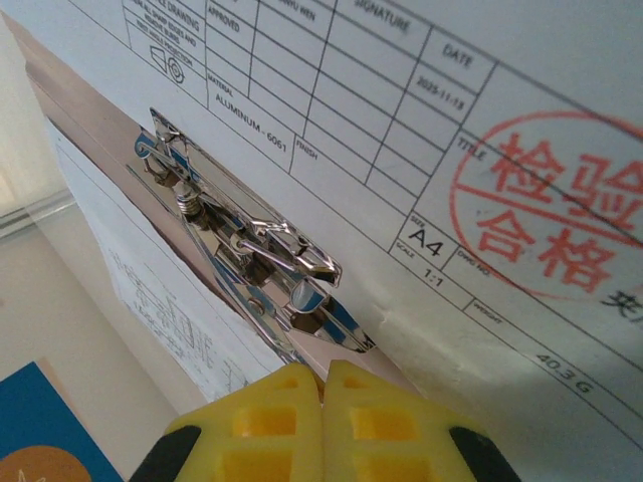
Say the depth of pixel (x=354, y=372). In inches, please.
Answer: 3.3 in
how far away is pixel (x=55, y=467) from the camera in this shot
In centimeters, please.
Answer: 64.3 cm
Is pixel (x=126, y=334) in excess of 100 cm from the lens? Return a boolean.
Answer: false
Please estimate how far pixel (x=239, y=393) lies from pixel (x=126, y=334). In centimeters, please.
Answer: 59.5 cm
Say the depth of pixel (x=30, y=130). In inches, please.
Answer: 9.9 in
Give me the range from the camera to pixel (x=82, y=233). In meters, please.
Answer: 0.330 m
